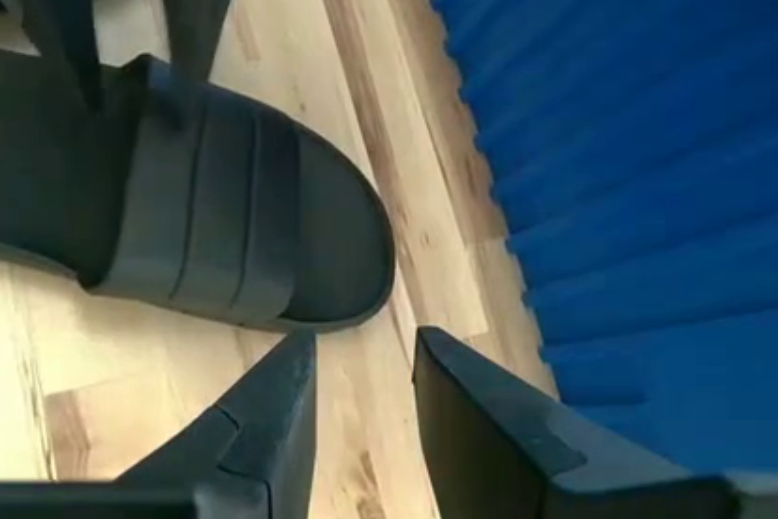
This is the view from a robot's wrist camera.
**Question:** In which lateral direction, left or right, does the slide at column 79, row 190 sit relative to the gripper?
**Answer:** Left, I think.

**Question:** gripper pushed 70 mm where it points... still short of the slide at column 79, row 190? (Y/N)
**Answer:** Y.

